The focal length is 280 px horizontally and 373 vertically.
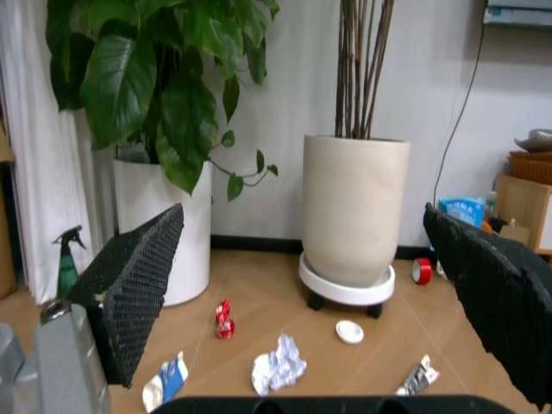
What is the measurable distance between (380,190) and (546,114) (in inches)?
45.22

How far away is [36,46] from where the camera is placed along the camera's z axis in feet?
2.938

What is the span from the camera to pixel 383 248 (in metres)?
0.992

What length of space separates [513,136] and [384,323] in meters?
1.082

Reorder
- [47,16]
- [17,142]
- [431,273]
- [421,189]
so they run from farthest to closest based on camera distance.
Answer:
[421,189], [431,273], [17,142], [47,16]

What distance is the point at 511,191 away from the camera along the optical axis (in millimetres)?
1334

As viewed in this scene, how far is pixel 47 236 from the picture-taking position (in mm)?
985

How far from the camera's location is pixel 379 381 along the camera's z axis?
79.5 cm

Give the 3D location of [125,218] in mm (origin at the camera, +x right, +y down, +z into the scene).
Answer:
(-535, 25, 998)

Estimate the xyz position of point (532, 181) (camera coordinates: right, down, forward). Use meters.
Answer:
(1.197, -0.097, 1.275)

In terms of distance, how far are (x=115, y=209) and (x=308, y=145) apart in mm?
944

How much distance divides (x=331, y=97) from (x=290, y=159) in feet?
1.017

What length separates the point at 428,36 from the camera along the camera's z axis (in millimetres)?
1345

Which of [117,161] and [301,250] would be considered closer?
[117,161]

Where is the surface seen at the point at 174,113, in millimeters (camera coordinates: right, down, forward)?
(-312, -226, 871)

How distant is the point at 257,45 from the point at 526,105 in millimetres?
1403

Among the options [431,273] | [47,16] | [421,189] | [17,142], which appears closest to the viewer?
[47,16]

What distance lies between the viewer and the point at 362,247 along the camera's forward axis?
973mm

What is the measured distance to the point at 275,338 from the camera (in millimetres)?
928

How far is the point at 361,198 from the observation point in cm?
94.4

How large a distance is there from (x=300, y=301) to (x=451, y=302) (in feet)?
2.135

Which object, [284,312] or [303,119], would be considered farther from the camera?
[303,119]

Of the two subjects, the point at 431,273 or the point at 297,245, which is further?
the point at 297,245
